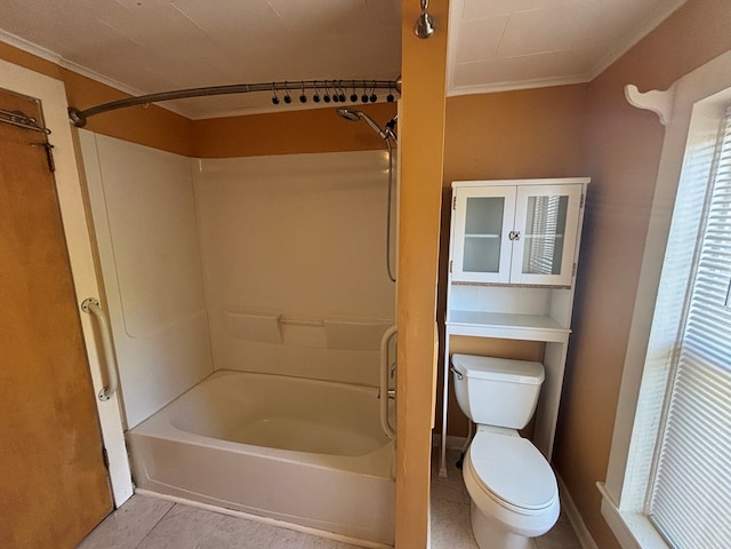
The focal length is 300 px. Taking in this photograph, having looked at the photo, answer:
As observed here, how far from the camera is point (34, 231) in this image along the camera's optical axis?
4.16ft

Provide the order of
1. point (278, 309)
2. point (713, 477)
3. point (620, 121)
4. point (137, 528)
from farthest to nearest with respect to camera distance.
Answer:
point (278, 309) → point (137, 528) → point (620, 121) → point (713, 477)

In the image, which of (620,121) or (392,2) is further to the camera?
(620,121)

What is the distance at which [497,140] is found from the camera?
1672 millimetres

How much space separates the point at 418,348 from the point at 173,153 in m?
1.98

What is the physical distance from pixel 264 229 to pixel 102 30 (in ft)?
3.89

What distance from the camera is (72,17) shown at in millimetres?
1076

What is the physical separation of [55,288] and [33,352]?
276 millimetres

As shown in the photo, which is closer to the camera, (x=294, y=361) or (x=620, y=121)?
(x=620, y=121)

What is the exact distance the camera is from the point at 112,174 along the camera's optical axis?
1581 millimetres

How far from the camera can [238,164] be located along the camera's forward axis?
208cm

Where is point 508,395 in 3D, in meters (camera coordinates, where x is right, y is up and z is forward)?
(0.77, -0.65, 1.64)

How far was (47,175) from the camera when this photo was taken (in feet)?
4.29

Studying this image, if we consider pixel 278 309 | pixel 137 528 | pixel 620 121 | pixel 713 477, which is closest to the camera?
pixel 713 477

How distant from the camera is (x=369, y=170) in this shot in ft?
6.24

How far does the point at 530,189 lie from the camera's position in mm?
1485

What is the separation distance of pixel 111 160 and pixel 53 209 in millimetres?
392

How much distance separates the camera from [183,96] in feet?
4.25

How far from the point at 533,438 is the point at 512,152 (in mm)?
1719

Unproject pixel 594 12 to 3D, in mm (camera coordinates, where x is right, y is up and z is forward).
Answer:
(798, 913, 1055)

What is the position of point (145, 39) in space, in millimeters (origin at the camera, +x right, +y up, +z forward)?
(-889, 949, 1224)

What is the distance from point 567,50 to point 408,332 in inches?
54.5

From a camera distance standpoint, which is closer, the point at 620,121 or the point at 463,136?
the point at 620,121
